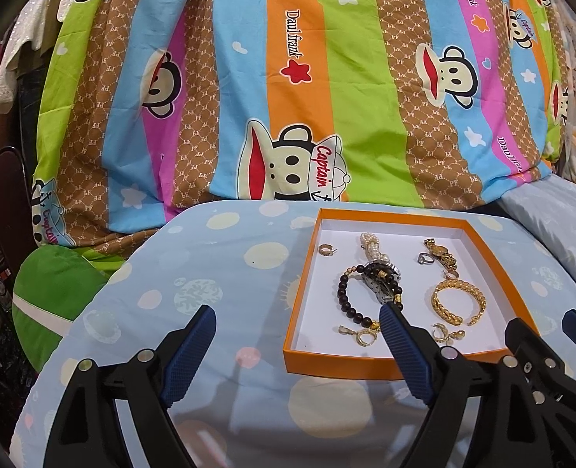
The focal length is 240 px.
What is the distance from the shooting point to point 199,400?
128mm

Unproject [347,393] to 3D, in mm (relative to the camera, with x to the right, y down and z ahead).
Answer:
(38, 105, 129)

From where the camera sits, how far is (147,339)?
172 mm

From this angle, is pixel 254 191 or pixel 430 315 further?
pixel 254 191

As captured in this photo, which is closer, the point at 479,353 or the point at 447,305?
the point at 479,353

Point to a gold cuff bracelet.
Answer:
(457, 300)

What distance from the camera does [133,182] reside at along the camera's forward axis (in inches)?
17.62

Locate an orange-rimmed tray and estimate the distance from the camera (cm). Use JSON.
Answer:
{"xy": [374, 366], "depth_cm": 12.5}

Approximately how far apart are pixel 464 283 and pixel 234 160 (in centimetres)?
42.9

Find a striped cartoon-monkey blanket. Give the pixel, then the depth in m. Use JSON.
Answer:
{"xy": [296, 84], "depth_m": 0.421}

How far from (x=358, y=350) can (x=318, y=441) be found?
0.250ft

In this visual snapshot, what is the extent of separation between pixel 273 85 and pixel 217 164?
197 mm

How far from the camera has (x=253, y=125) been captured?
41.0 cm

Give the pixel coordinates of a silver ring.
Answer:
(424, 258)

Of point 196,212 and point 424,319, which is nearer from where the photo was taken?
point 424,319

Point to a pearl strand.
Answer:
[372,249]

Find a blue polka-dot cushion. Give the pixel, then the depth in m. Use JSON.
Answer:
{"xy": [226, 259], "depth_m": 0.270}

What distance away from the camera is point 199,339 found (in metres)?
0.087

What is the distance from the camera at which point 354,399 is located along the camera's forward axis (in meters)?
0.125

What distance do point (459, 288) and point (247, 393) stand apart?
21.9 cm

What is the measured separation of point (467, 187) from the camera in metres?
0.356

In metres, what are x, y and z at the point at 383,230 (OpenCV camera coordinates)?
(0.124, -0.005, 0.295)

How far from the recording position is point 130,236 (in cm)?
44.6
